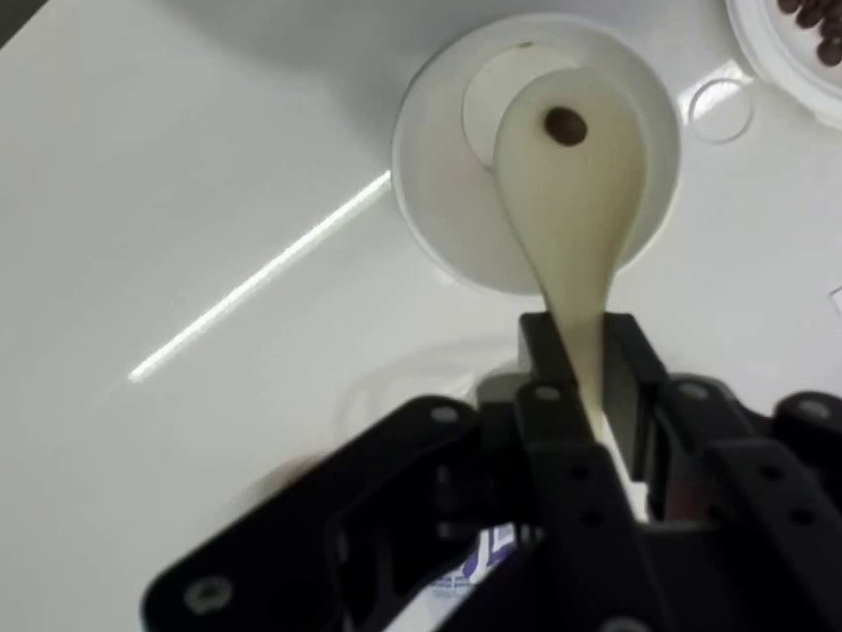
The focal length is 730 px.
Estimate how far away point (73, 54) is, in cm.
33.3
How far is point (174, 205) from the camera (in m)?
0.357
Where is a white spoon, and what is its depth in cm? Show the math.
Position in the image: (572, 179)
Opposite edges: (562, 70), (590, 408)
Size in the image = sqrt((590 - 562)^2 + (408 - 70)^2) = 339 px
Actual size ≈ 7.9 cm
Depth = focal length * actual size / size in the image = 730 * 7.9 / 339 = 17.0 cm
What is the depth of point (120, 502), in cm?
43.3
